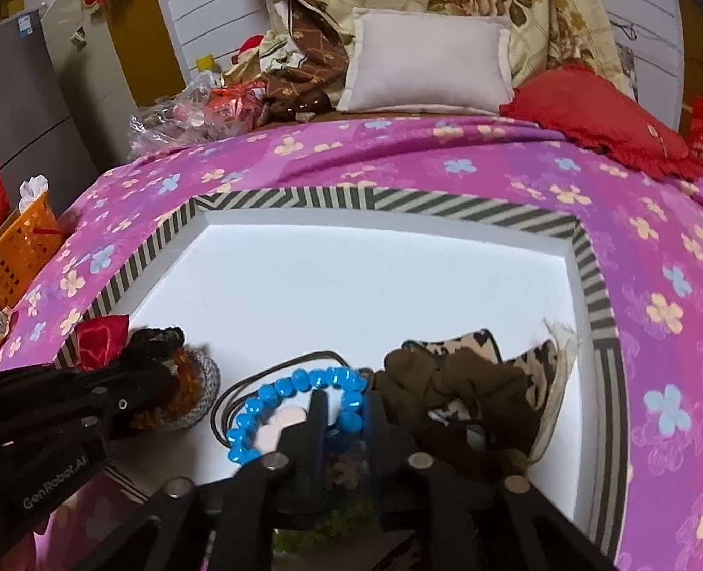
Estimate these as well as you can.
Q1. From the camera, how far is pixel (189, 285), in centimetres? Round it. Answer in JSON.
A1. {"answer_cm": 23}

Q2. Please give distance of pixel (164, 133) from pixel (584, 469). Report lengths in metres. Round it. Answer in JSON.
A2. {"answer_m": 1.00}

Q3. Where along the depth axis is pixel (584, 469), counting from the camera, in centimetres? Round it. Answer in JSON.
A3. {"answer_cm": 9}

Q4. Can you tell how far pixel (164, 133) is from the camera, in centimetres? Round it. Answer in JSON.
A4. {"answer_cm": 69}

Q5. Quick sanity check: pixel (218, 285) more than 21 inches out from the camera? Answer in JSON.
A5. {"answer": false}

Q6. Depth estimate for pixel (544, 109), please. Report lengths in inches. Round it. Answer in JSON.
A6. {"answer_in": 16}

